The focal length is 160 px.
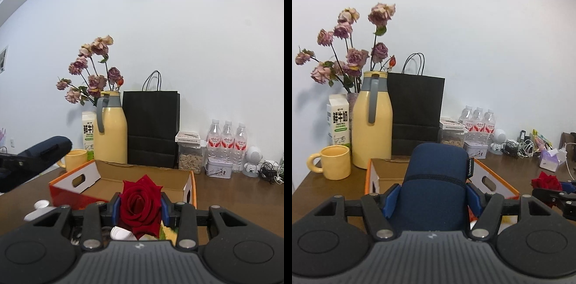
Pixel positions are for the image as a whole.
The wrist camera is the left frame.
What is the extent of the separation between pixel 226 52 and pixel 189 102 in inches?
12.75

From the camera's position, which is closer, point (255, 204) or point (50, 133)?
point (255, 204)

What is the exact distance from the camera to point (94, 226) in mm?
66

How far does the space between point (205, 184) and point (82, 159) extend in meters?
0.468

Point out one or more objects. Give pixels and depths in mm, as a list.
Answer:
- brown table (238, 196): 433 mm
- snack jar (190, 157): 629 mm

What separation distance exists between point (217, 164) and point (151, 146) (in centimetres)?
28.7

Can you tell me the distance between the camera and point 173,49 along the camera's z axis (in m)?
0.695

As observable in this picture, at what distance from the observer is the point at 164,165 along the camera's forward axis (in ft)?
2.237

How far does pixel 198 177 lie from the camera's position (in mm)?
599

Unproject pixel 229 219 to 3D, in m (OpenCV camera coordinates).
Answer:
(0.048, 0.041, 0.072)

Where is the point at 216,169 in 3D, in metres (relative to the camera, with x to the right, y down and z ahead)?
(0.298, 0.105, 0.591)

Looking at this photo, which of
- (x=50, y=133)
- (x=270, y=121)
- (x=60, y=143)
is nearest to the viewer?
(x=60, y=143)

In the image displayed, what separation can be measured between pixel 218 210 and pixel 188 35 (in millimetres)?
830

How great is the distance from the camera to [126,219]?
0.106 m

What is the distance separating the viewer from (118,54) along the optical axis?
2.600 feet

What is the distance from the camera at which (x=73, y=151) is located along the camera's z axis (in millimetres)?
647

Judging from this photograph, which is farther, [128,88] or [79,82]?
[79,82]

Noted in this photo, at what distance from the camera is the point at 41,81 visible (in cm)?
102.8
